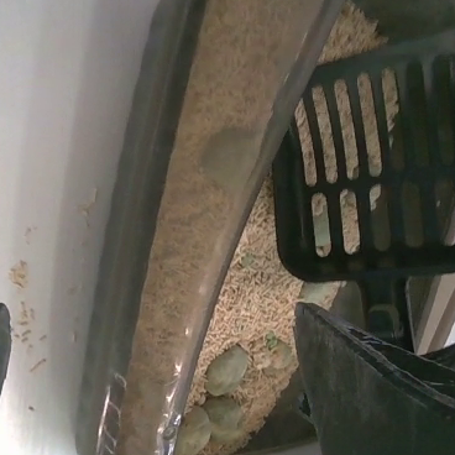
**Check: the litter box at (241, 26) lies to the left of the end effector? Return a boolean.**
false

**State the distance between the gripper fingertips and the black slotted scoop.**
about 157 mm

